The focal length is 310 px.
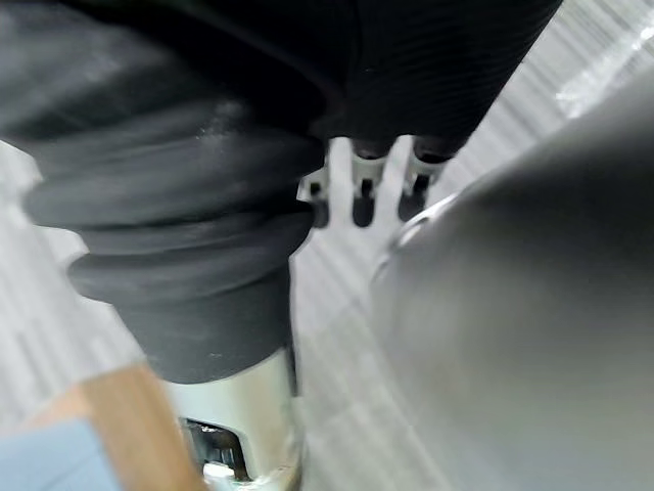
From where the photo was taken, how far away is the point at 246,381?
80 mm

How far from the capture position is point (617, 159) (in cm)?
12.4

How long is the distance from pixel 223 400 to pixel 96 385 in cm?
69.0

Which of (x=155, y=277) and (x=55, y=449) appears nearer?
(x=155, y=277)

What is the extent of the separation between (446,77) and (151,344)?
9.9cm

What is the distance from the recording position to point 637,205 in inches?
4.59

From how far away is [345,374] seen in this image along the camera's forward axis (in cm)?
62.6

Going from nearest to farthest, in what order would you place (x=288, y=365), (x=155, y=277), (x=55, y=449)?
(x=155, y=277) → (x=288, y=365) → (x=55, y=449)

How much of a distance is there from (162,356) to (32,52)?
0.198 ft

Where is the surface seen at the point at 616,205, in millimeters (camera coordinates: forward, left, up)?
(124, -120, 21)

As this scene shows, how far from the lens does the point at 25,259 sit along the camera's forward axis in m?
0.84

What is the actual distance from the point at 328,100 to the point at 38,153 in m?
0.06

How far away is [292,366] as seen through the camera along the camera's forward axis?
93mm

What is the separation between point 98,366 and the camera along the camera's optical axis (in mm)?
789

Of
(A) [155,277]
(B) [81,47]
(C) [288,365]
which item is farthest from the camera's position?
(C) [288,365]

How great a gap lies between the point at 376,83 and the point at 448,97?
2.4 centimetres

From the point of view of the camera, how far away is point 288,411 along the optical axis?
0.313 feet

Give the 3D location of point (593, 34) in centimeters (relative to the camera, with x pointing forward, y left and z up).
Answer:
(54.0, -49.4, 40.3)

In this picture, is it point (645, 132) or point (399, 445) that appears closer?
point (645, 132)

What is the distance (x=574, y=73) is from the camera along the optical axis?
549 millimetres

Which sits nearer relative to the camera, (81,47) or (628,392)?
(81,47)

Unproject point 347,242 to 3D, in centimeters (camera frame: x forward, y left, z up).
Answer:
(62.1, -5.8, 3.0)

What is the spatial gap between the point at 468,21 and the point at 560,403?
16.2 centimetres
